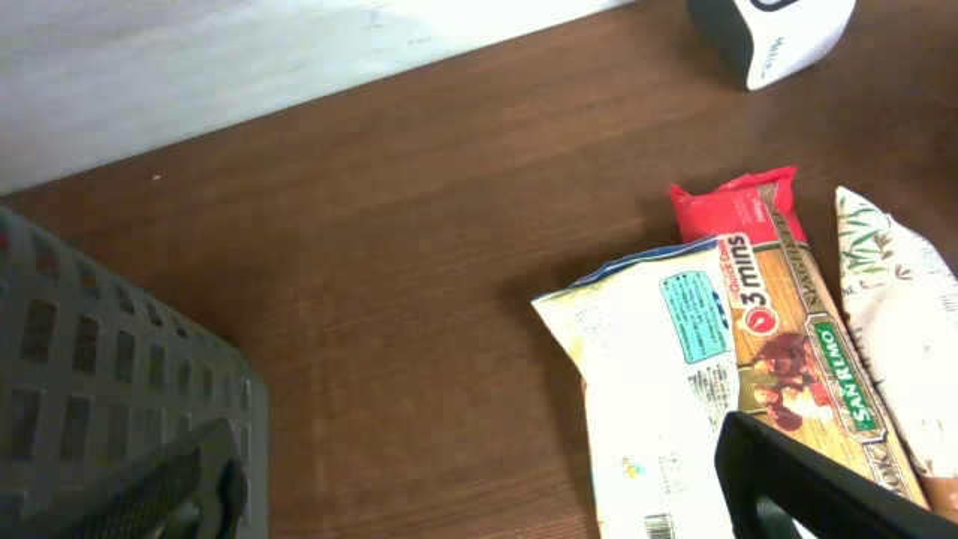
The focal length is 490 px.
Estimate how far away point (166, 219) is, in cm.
48.0
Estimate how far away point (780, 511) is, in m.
0.080
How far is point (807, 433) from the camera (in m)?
0.291
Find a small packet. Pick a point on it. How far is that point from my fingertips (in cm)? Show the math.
Where the fingertips would meet: at (475, 442), depth: about 9.5 cm
Small packet: at (636, 321), depth: about 32.6 cm
Forward = object depth - fingertip depth = 32.6 - 9.5 = 23.1 cm
Right of the fingertips: about 10.6 cm
Down from the fingertips: about 0.0 cm
Distance = sqrt(forward^2 + right^2 + down^2) = sqrt(23.1^2 + 10.6^2 + 0.0^2) = 25.4 cm
